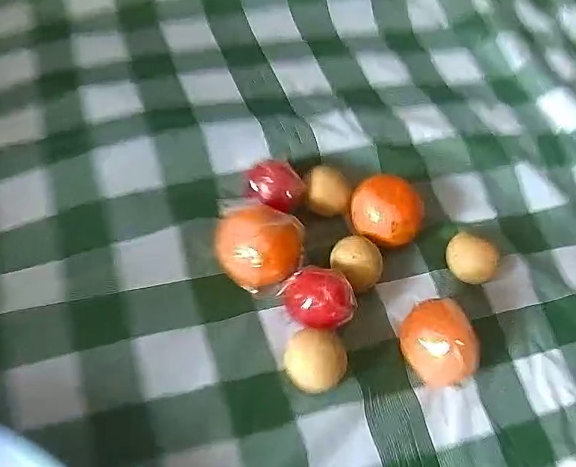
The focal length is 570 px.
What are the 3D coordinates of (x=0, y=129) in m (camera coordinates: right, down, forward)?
(-0.169, -0.070, 0.305)

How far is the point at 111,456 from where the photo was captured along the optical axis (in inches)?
8.25

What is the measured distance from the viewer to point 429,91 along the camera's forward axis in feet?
1.197

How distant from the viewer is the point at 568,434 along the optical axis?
241mm

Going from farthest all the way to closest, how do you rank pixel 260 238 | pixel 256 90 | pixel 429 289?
1. pixel 256 90
2. pixel 429 289
3. pixel 260 238

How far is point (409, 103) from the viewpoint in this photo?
13.91 inches

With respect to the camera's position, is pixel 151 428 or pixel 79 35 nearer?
pixel 151 428

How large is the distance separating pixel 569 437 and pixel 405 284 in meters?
0.114

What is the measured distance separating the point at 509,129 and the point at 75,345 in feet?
0.966

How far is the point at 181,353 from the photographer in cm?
24.3

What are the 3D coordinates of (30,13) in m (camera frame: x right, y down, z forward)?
(-0.180, -0.171, 0.363)

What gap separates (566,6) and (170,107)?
0.378 m

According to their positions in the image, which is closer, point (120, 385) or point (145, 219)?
point (120, 385)

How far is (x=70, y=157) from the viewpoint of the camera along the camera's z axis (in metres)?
0.295

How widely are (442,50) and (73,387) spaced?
33.9 centimetres

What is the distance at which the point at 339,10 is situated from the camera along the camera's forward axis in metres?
0.395

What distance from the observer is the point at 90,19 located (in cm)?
36.6

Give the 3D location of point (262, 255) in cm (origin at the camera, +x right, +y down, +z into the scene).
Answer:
(-1.1, 1.0, 24.9)

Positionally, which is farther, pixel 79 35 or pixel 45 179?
pixel 79 35

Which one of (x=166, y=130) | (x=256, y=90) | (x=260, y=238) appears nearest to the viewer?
(x=260, y=238)

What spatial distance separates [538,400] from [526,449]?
0.027m

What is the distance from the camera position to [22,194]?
280 millimetres

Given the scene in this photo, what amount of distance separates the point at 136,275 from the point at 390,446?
142mm
